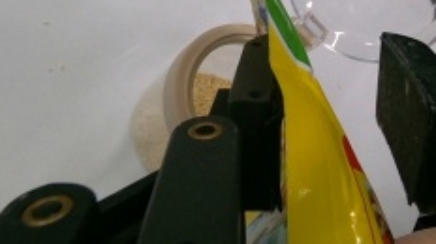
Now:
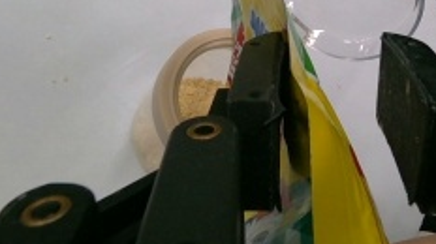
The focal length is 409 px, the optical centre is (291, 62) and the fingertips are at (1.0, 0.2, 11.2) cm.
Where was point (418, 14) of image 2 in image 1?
out of view
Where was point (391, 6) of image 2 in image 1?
[412, 9]
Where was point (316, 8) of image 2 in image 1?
[337, 8]
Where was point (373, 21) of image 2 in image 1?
[393, 23]
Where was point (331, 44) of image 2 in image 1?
[352, 46]
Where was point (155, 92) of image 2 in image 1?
[166, 86]
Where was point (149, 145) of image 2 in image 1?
[151, 140]
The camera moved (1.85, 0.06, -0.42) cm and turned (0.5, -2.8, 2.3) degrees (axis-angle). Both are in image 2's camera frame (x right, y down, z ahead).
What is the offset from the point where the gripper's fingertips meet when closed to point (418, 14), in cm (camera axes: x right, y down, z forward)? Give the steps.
Same point in image 1: out of view, so can't triangulate
Depth ≈ 18.7 cm
Right of the camera = (x − centre x) × depth / focal length = (418 − 291) × 18.7 / 409 = 5.8 cm
Down from the camera = (y − centre y) × depth / focal length = (14 − 62) × 18.7 / 409 = -2.2 cm
Offset = (right, down, depth) − fingertips = (5.8, -2.2, 18.7) − (1.0, 0.2, 11.2) = (4.8, -2.4, 7.5) cm
Between the fingers? no
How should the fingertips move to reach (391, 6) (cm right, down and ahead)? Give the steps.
Same point in image 1: (412, 9)
Lens distortion: small
Without the rotation = (412, 9) rotated by (-0.5, 2.8, -2.3) degrees = (432, 7)
Parallax in x = 432 − 391 = 41 px
Pixels from centre = 432 − 291 = 141 px
Depth = (focal length × move right − pixels from centre × move ahead) / parallax = (409 × 1.85 − 141 × (-0.42)) / 41 = (756.65 − (-59.22)) / 41 = 815.87 / 41 = 19.9 cm
Right of the camera = (x − centre x) × depth / focal length = (391 − 291) × 19.9 / 409 = 4.9 cm
Down from the camera = (y − centre y) × depth / focal length = (6 − 62) × 19.9 / 409 = -2.7 cm
Offset = (right, down, depth) − fingertips = (4.9, -2.7, 19.9) − (1.0, 0.2, 11.2) = (3.9, -2.9, 8.7) cm
Between the fingers? no
